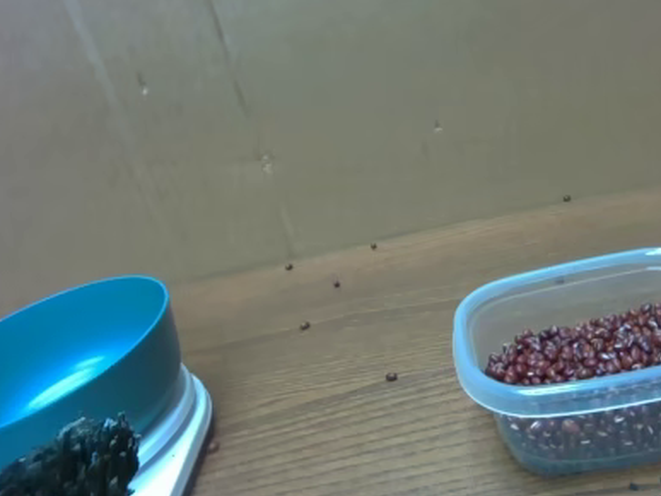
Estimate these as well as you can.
Please verify whether the lens is less than 300 mm from the surface at column 31, row 248.
Nope.
Say whether the surface at column 391, row 361 is located less than 300 mm from the camera that shot this.
Nope.
Checking: how far is the surface at column 24, row 170 from my camera right now? Answer in a sentence.
The camera sees the surface at column 24, row 170 at a depth of 663 mm.
The surface at column 660, row 200 is how far from the camera? Answer in a sentence.
In camera coordinates, the surface at column 660, row 200 has a depth of 526 mm.
